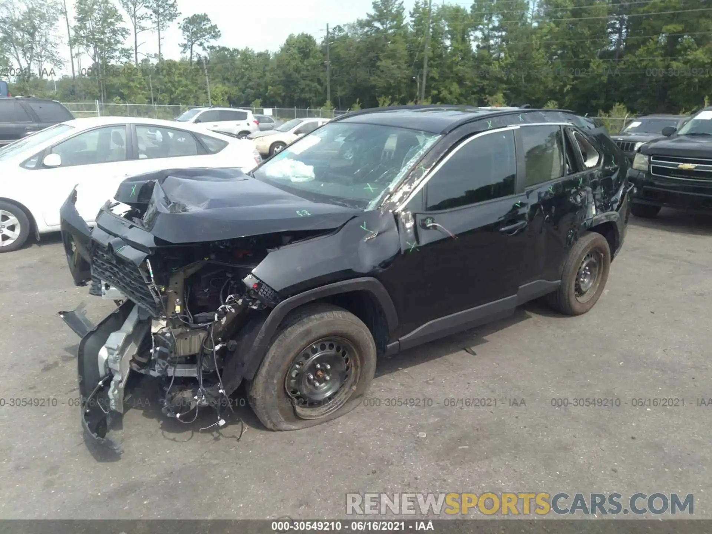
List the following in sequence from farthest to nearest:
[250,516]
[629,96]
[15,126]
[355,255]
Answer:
[629,96], [15,126], [355,255], [250,516]

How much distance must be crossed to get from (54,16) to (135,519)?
5723cm

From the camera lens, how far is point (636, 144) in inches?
486

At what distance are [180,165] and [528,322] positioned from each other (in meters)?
4.93

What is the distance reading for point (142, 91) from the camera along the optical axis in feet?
172

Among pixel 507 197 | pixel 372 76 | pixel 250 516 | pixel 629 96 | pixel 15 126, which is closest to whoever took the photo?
pixel 250 516

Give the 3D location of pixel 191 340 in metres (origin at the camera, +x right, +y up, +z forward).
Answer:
(-0.91, -0.40, 3.16)

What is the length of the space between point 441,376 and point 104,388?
2312 millimetres

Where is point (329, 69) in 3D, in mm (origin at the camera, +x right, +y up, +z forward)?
(-2820, 20750, 60062)

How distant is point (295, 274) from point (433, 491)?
4.53 feet

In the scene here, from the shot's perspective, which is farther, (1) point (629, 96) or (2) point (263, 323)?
(1) point (629, 96)

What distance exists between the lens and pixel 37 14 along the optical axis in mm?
47844

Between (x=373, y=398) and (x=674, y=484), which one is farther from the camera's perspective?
(x=373, y=398)

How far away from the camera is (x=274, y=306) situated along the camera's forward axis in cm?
315

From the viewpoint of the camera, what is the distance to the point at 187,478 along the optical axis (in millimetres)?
3096

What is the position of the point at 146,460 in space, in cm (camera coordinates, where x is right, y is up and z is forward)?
(-118, -109, 323)

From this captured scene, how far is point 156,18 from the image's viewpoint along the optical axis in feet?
225

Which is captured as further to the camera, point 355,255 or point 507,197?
point 507,197

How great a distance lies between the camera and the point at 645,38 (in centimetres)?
4653

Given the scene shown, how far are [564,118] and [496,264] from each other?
5.86 feet

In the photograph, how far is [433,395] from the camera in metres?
4.01

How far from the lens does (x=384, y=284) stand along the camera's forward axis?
3.54m

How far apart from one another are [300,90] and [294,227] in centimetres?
6545
